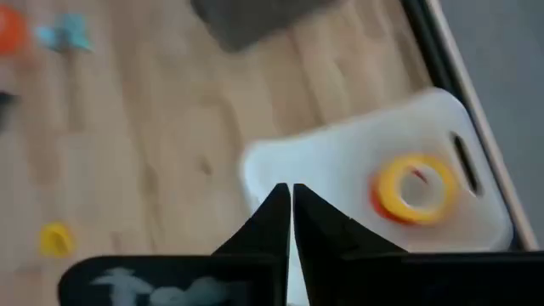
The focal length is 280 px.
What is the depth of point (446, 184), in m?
0.245
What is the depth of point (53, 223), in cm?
31.9
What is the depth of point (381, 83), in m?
0.314
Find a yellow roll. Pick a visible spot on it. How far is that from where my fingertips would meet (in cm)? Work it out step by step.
Where the fingertips would meet: at (296, 199), depth ~ 10.9 cm
Yellow roll: at (422, 216), depth ~ 24.6 cm
Forward = object depth - fingertip depth = 24.6 - 10.9 = 13.7 cm
Right of the fingertips ~ 12.6 cm
Down from the fingertips ~ 3.9 cm
Distance = sqrt(forward**2 + right**2 + down**2) = sqrt(13.7**2 + 12.6**2 + 3.9**2) = 19.0 cm
